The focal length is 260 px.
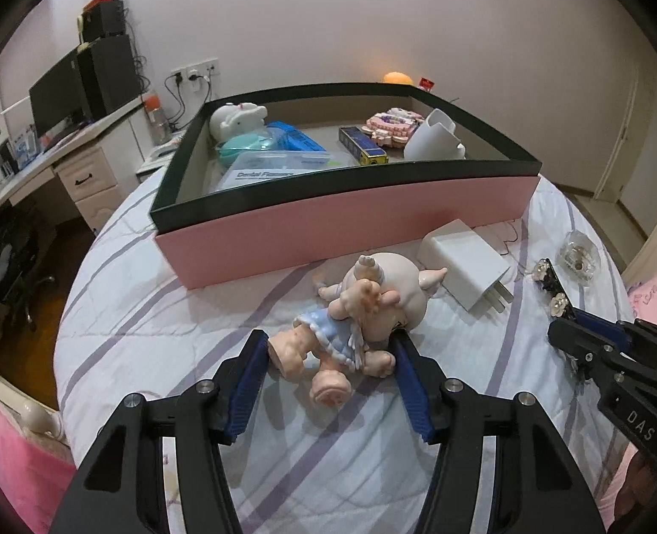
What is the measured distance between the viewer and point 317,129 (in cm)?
28.7

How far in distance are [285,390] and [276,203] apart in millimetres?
88

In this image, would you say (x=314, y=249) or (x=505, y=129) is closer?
(x=314, y=249)

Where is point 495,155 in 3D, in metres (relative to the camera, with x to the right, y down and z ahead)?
(0.160, -0.107, 0.198)

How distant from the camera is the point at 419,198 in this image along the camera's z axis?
143 mm

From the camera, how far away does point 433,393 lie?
0.071 meters

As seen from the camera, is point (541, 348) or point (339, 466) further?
point (541, 348)

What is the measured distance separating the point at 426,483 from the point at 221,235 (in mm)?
153

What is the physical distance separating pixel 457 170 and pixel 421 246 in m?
0.052

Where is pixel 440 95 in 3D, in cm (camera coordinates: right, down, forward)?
(61.5, -93.7, 111.5)

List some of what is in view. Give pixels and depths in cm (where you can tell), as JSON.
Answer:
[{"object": "blue dress", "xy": [335, 332], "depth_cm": 9.7}, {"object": "white cup", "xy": [435, 136], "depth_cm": 18.0}, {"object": "monitor", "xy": [56, 98]}, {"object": "white toy", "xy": [239, 116], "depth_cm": 21.7}, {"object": "dark small box", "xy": [362, 147], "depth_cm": 22.2}, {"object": "blue case", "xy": [294, 136], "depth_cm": 24.1}]

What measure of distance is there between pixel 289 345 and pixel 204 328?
0.062 metres

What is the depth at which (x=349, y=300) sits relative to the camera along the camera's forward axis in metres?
0.093

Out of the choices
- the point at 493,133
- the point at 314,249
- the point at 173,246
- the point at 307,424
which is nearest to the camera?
the point at 307,424

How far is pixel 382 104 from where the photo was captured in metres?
0.304

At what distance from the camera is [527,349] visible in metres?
0.116

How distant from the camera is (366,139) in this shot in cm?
23.3

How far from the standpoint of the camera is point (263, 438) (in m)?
0.094
